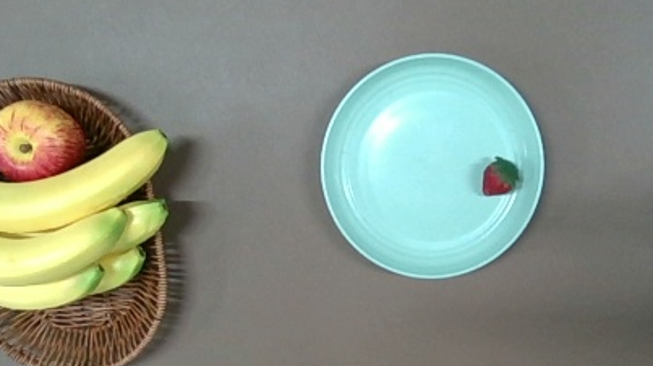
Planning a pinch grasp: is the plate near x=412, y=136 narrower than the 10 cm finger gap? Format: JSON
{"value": false}
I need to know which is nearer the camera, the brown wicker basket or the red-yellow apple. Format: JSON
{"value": "red-yellow apple"}
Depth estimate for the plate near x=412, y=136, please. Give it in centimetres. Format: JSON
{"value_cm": 57.0}
